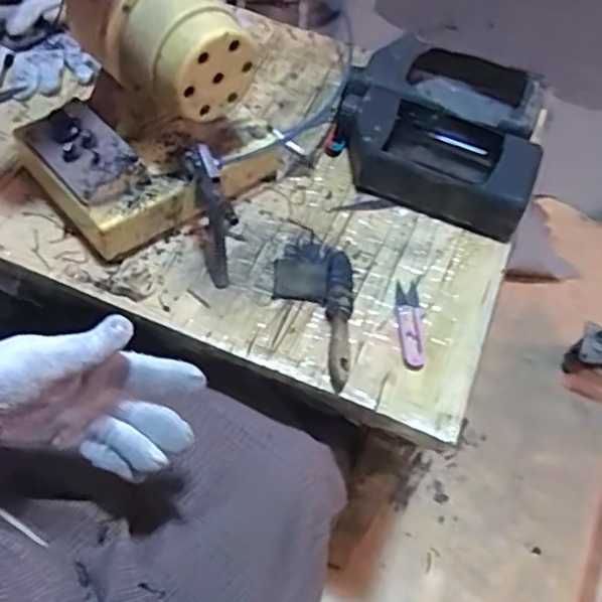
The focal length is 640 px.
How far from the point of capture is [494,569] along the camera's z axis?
3.167 ft

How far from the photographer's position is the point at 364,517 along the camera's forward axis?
31.20 inches

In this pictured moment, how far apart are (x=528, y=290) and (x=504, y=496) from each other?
0.424 metres

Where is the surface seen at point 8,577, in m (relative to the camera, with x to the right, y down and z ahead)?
(-0.180, 0.170, 0.393)

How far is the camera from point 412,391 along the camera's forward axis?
0.570 meters

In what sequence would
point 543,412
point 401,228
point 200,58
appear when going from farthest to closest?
point 543,412 → point 401,228 → point 200,58

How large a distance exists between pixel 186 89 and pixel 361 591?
745mm

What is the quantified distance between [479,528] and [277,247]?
2.062 feet

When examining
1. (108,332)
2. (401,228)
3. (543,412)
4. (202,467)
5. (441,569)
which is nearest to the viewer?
(108,332)

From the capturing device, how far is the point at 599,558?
989 mm

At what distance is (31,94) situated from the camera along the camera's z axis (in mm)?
745

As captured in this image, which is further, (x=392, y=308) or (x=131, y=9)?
(x=392, y=308)

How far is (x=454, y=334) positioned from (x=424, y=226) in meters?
0.138

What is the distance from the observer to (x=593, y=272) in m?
1.307

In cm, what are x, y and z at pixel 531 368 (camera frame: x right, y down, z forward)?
(42.6, 12.6, 118.1)

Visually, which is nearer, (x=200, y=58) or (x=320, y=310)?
(x=200, y=58)

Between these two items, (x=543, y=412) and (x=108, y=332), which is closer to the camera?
(x=108, y=332)

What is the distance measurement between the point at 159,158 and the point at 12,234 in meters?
0.162

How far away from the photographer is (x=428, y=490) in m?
1.044

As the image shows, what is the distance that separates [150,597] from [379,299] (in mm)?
330

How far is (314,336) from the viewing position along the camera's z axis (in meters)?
0.593

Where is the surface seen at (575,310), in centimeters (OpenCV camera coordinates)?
(53.4, 1.9, 124.4)

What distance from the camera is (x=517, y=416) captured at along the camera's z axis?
112.8cm
